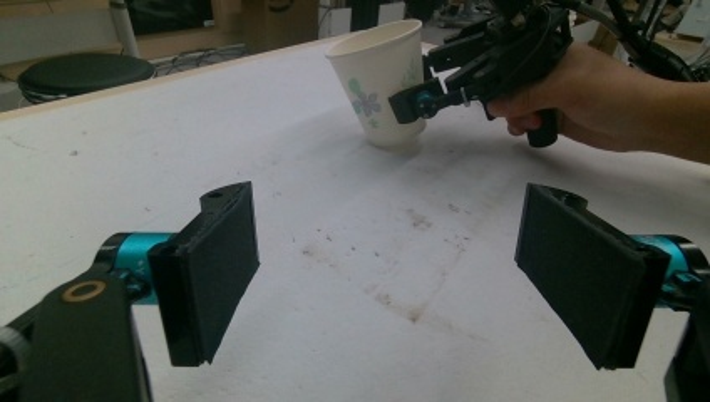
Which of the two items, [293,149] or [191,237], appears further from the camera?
[293,149]

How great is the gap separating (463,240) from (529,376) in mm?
87

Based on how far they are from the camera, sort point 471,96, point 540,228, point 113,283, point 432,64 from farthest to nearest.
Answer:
1. point 432,64
2. point 471,96
3. point 540,228
4. point 113,283

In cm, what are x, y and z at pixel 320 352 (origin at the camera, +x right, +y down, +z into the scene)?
(-1.5, 6.7, 16.1)

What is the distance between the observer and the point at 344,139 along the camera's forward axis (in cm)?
32.2

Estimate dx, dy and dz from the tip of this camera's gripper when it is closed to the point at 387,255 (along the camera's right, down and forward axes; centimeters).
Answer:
(0.9, 2.4, 9.9)

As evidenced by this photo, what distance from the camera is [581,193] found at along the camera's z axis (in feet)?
0.925

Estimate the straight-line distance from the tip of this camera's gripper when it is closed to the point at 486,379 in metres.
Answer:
0.095

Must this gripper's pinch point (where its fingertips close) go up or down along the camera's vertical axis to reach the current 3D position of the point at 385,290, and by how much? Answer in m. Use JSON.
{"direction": "down", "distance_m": 0.040}

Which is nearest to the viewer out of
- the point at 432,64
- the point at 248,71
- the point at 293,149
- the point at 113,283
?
the point at 113,283

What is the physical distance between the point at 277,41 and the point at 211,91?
89.69 inches

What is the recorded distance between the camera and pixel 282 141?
1.022 ft

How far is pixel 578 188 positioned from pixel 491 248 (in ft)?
0.395

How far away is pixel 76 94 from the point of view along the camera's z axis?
2.958 feet

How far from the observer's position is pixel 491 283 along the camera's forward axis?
20.0cm

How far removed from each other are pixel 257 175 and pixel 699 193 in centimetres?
35.6

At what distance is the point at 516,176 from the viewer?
29.5 centimetres

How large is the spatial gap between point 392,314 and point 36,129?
327 mm

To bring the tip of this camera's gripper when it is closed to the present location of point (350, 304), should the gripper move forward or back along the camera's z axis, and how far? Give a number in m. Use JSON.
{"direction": "forward", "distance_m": 0.070}

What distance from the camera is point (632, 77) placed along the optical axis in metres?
0.252

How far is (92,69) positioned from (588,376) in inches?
49.56

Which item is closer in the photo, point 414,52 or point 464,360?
point 464,360

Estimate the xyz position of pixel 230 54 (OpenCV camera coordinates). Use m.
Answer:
(-0.856, -1.003, 2.478)

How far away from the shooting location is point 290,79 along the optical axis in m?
0.436

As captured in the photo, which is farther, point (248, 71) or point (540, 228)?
point (248, 71)

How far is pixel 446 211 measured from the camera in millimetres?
249

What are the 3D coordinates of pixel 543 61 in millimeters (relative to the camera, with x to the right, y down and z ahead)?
(130, -97, 250)
